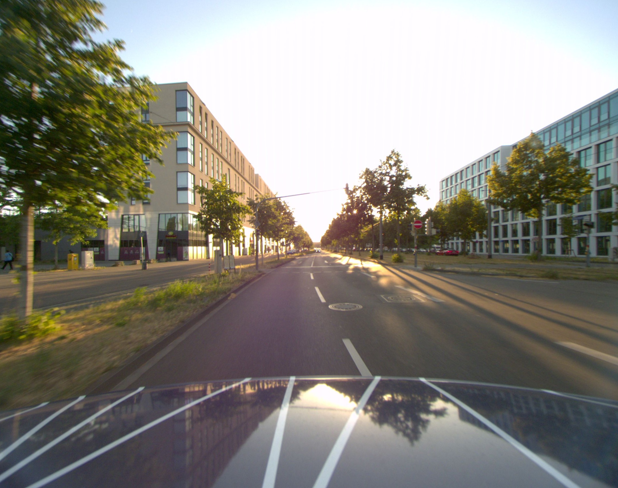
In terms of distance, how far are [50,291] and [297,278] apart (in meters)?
11.7

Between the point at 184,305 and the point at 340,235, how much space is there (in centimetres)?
5575

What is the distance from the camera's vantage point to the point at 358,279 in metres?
13.1

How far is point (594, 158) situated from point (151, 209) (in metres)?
66.0

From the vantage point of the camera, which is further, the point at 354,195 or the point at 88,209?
the point at 354,195

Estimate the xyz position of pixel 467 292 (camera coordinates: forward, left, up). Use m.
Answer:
(8.88, -5.31, -1.67)

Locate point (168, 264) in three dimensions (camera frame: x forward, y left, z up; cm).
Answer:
(2712, 1581, -233)

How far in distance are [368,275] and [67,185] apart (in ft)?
43.7

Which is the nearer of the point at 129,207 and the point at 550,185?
the point at 129,207

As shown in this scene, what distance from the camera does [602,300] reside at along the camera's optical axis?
24.1 ft

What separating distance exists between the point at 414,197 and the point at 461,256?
55.8 ft

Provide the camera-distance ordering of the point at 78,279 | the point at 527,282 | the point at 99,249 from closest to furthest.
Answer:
the point at 527,282, the point at 78,279, the point at 99,249

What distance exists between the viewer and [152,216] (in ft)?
114

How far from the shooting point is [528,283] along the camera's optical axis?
34.4ft

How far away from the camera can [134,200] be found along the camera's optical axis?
14.6 feet

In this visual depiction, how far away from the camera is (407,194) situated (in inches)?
814

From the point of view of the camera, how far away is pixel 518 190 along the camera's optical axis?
2192 cm

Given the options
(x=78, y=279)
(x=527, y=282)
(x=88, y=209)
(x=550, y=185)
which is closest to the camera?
(x=88, y=209)

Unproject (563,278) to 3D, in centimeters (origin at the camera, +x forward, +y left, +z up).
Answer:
(1139, -1071, -149)

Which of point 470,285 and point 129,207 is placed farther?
point 470,285

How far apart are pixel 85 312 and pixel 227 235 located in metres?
7.29

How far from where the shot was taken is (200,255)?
3791cm

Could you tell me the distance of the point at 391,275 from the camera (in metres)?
14.6
